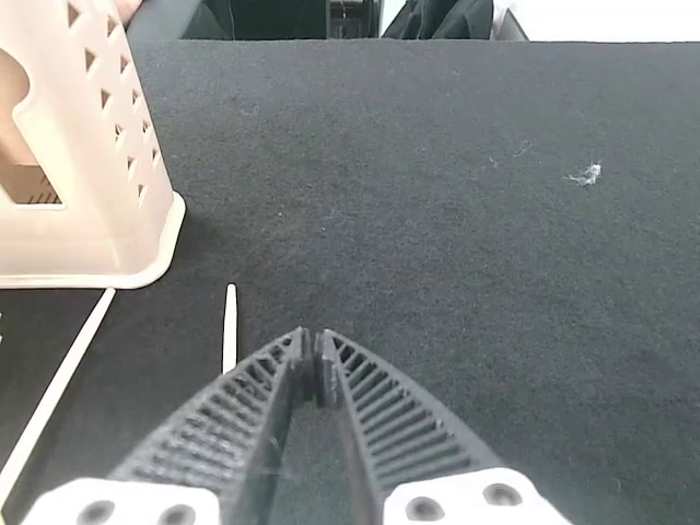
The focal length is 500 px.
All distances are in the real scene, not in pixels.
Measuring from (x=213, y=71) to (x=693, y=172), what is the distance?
30.7 cm

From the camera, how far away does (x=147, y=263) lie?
23.6cm

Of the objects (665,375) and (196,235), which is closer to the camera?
(665,375)

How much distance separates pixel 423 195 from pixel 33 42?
18.7 centimetres

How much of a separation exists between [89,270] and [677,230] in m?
0.292

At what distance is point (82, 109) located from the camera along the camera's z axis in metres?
0.175

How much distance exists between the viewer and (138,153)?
214mm

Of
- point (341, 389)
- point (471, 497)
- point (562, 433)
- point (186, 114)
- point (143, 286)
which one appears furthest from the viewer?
point (186, 114)

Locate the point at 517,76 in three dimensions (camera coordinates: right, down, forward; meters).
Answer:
(0.120, -0.123, 0.343)

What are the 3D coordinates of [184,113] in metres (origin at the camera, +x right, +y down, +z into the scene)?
(-0.102, -0.091, 0.320)

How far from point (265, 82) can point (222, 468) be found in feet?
0.971

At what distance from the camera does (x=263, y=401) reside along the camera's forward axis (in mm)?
104

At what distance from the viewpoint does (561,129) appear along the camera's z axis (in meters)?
0.307

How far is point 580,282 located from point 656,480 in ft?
0.290

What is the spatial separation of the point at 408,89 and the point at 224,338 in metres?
0.208

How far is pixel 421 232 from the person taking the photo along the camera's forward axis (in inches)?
10.11

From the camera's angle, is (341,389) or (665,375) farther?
(665,375)

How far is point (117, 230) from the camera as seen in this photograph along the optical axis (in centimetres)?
21.3

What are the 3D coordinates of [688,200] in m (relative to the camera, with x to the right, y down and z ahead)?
(0.186, -0.029, 0.268)

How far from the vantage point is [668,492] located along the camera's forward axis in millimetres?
182

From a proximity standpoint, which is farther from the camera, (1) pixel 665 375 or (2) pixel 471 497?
(1) pixel 665 375

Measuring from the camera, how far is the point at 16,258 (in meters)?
0.227

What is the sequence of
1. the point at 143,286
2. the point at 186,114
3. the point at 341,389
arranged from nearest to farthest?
the point at 341,389, the point at 143,286, the point at 186,114
